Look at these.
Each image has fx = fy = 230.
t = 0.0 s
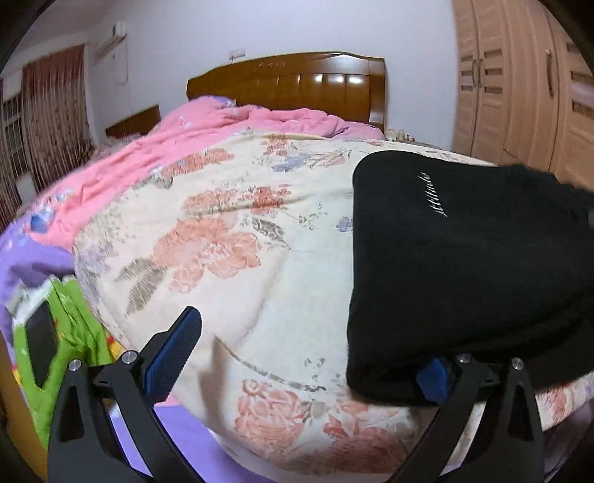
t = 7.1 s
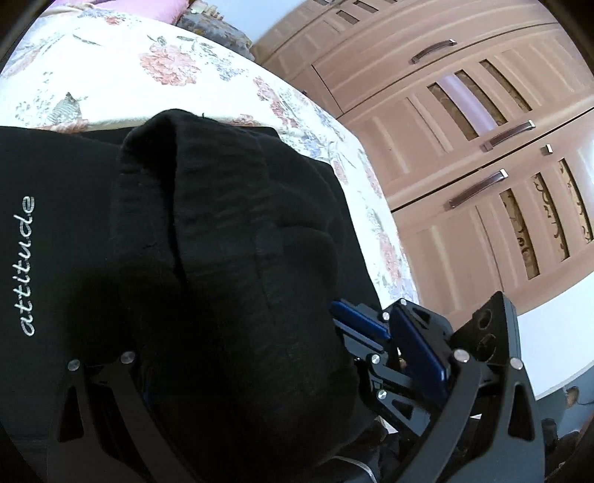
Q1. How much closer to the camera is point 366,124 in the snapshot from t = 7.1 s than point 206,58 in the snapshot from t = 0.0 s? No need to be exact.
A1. 857 millimetres

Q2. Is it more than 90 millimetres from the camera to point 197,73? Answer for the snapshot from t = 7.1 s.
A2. yes

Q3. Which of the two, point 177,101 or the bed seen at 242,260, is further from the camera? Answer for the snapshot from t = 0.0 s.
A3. point 177,101

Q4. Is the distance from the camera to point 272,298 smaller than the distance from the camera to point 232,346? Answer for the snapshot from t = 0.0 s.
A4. no

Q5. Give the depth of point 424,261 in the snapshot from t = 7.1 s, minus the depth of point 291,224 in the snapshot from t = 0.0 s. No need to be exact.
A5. 323 millimetres

